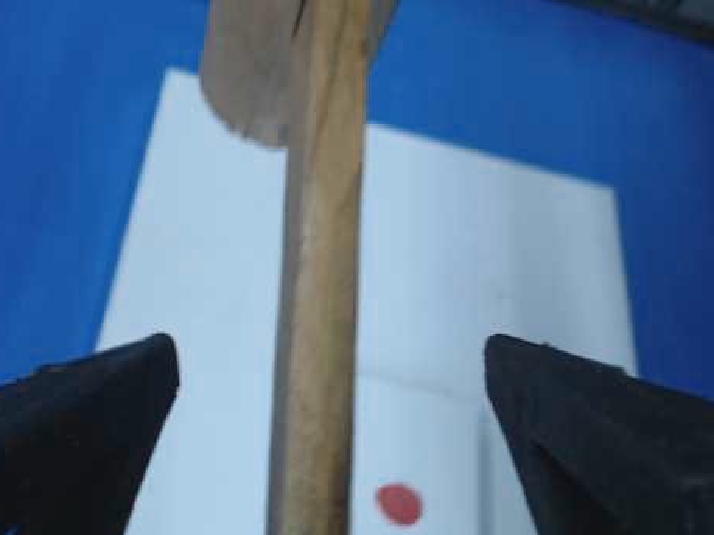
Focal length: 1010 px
What depth would a depth sensor at the camera report for pixel (x=156, y=134) (m)? 0.424
depth of pixel (x=14, y=346)
(in m) 0.359
What's the distance between pixel (x=14, y=346) and pixel (x=173, y=229) (m)? 0.079
Please report the distance between the lens and pixel (x=173, y=229). (in m) 0.403
Judging from the image, how far is pixel (x=366, y=450) from pixel (x=483, y=125) (m)? 0.203
